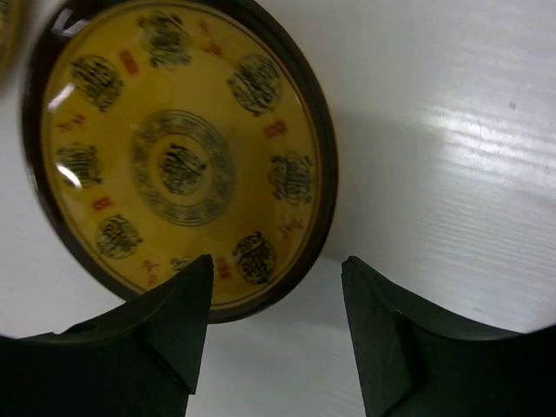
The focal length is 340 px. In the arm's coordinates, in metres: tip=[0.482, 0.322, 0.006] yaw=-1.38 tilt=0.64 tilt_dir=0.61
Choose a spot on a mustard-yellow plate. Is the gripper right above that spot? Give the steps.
Mustard-yellow plate: at (178, 132)
Where the gripper would land: (280, 259)
Gap right in the image ≈ -0.048 m
Gap up in the image ≈ 0.055 m
Image right, in the arm's axes = (cos(yaw), sin(yaw)) = (cos(-1.38), sin(-1.38)) = (0.190, -0.982)
Image up, in the arm's axes = (-sin(yaw), cos(yaw)) = (0.982, 0.190)
Move = gap right · image right + gap up · image up = -0.048 · (0.190, -0.982) + 0.055 · (0.982, 0.190) = (0.045, 0.058) m
Target = tip + move = (0.482, 0.322) + (0.045, 0.058) = (0.527, 0.380) m
Length of the move = √(0.045² + 0.058²) = 0.073 m
Lined up (within 0.02 m)? 0.073 ≥ 0.02, so no
